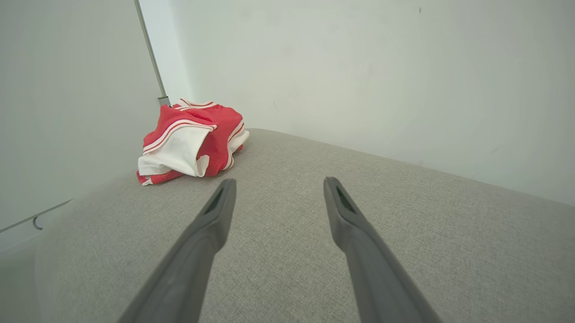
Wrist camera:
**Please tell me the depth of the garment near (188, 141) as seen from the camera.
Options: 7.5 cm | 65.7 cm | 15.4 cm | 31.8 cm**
31.8 cm

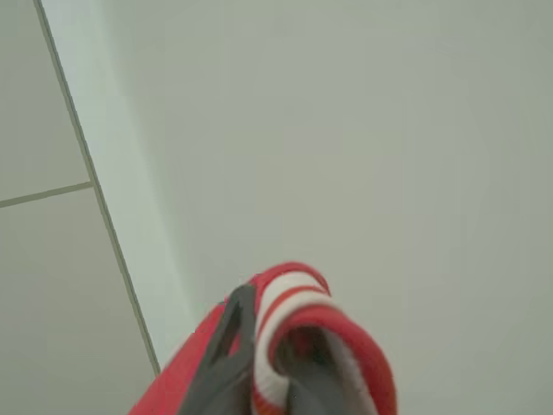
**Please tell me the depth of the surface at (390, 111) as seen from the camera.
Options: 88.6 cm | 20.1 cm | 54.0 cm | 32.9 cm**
54.0 cm

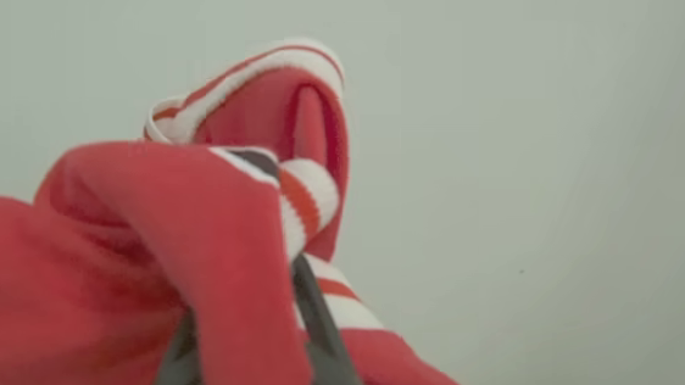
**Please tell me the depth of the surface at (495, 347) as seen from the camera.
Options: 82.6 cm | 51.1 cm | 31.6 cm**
82.6 cm

